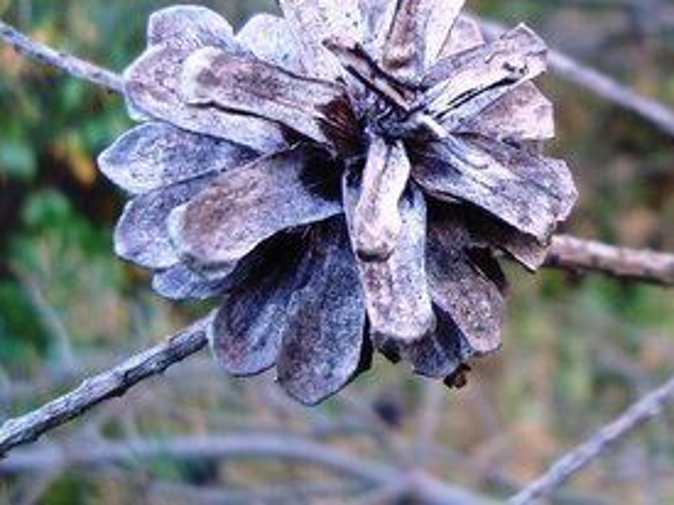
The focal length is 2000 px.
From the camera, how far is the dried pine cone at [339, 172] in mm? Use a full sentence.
The z-distance from the camera to the dried pine cone at [339, 172] is 246 millimetres.
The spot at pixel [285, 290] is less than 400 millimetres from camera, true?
yes
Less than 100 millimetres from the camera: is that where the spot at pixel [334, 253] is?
no
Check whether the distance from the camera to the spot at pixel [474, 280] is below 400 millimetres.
yes
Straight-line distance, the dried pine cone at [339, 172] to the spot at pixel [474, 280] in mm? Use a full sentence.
distance from the dried pine cone at [339, 172] to the spot at pixel [474, 280] is roughly 21 millimetres
